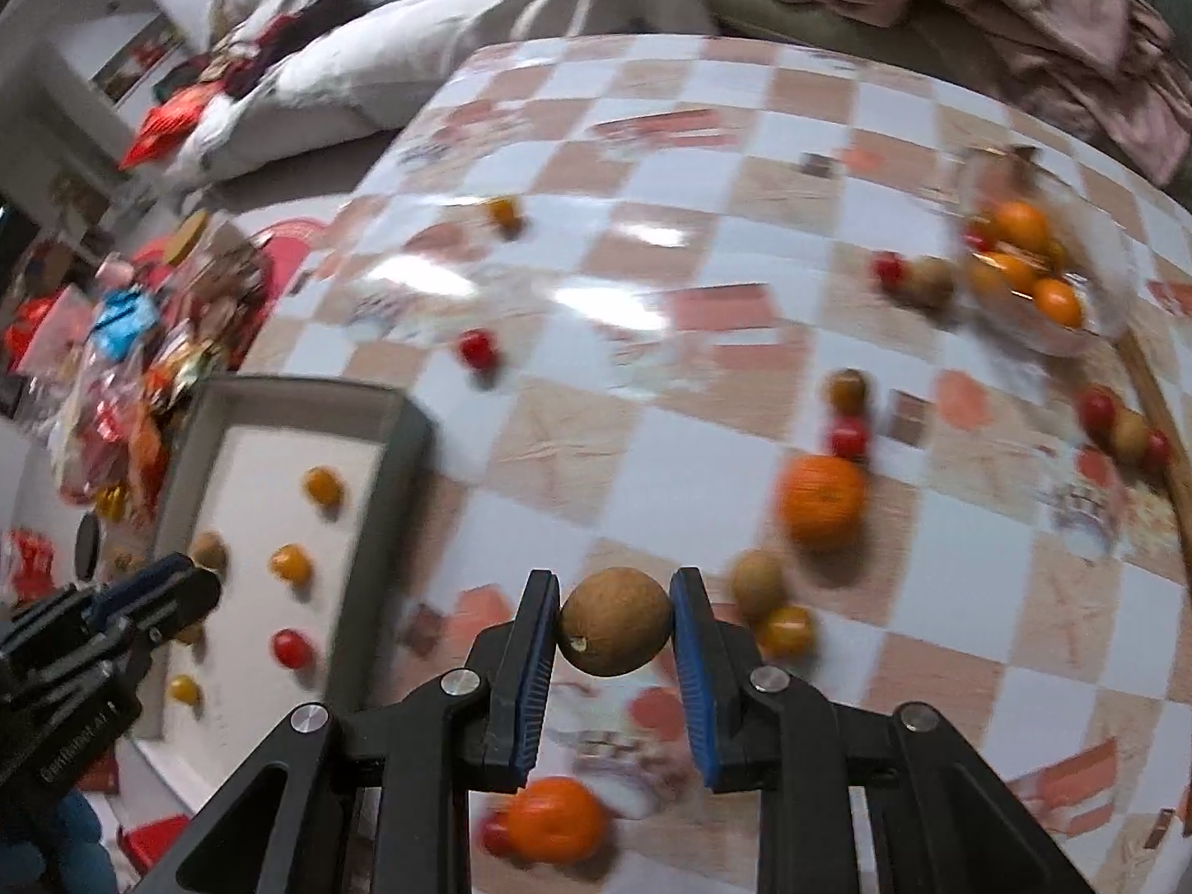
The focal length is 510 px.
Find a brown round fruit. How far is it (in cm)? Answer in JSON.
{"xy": [616, 620], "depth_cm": 10.3}
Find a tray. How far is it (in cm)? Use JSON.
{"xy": [402, 424], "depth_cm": 22.8}
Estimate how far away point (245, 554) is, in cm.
25.3
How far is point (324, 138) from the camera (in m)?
1.226
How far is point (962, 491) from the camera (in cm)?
18.5
